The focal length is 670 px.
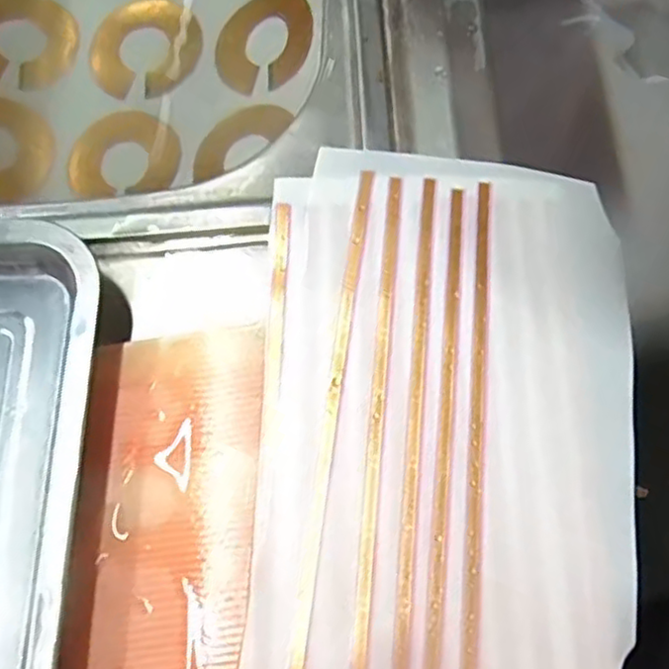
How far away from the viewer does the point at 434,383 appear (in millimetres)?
298

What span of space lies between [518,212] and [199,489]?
0.20 meters

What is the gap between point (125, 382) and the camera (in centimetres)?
32.2

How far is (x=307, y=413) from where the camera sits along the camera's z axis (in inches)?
11.94

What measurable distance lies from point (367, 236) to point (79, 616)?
20.7 cm

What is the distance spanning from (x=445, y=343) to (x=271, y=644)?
14.7 cm

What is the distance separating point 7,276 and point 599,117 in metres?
0.77

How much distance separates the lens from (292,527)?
288 millimetres

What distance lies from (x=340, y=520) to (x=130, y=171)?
0.31 m

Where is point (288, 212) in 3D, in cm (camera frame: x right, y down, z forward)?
(-2.2, -6.1, 34.1)

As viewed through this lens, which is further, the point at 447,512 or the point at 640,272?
the point at 640,272

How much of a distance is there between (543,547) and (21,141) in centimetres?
44.3

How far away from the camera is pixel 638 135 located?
2.809 feet

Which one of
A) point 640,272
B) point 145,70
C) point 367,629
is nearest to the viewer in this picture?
point 367,629

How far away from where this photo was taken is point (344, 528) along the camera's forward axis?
0.28 m

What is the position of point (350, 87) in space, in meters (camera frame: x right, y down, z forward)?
(0.009, -0.130, 0.360)

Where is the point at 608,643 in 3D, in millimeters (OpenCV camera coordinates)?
(108, 123, 255)

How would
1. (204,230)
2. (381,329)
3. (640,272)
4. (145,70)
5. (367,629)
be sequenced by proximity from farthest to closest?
1. (640,272)
2. (145,70)
3. (204,230)
4. (381,329)
5. (367,629)

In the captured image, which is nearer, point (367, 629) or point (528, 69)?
point (367, 629)

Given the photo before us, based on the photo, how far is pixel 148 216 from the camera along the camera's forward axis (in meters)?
0.35

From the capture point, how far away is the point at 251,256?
337 millimetres

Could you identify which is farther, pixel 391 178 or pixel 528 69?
pixel 528 69

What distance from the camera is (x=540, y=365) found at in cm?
29.6
